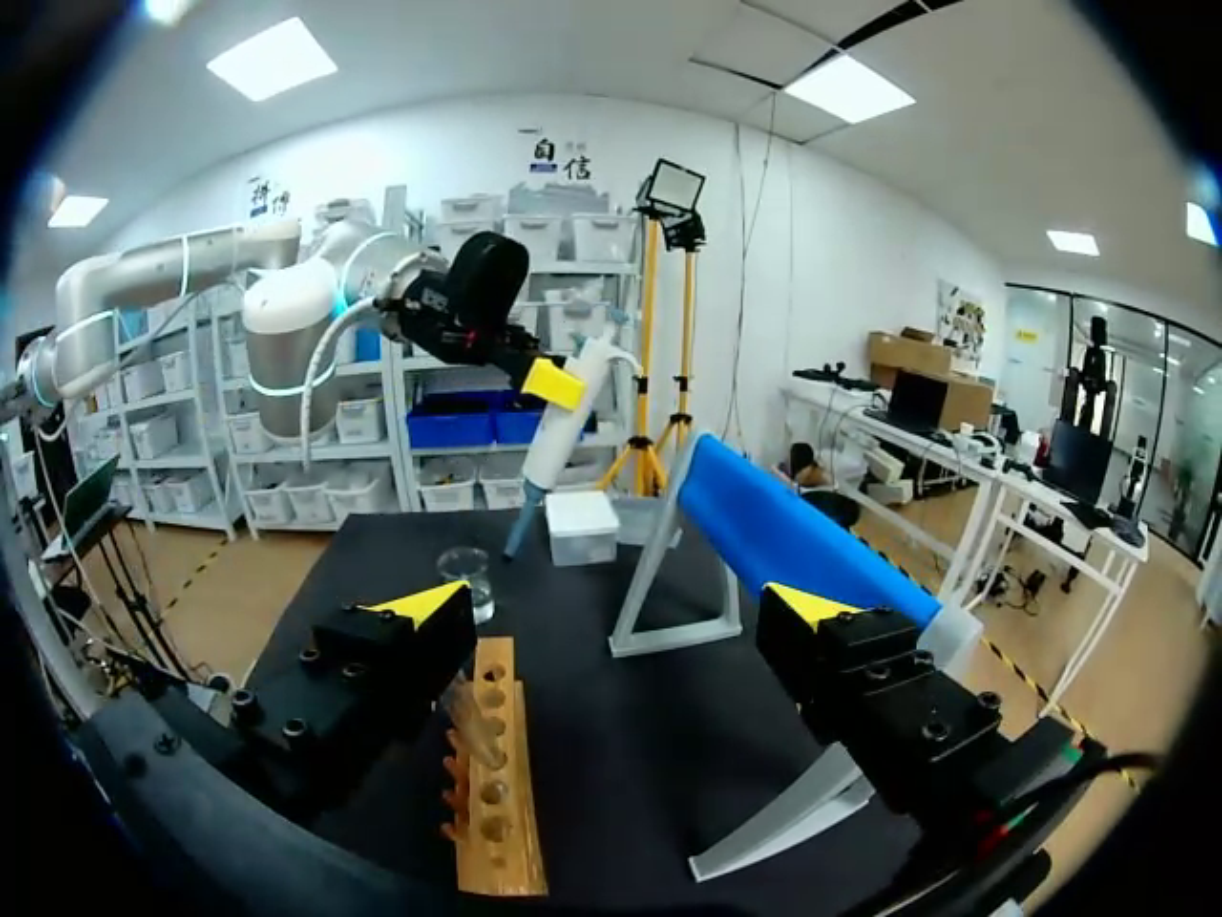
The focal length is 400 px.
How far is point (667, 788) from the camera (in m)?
0.261
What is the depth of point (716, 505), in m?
0.305
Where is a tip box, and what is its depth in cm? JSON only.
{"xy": [583, 528], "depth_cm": 59.1}
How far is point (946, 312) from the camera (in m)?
2.961
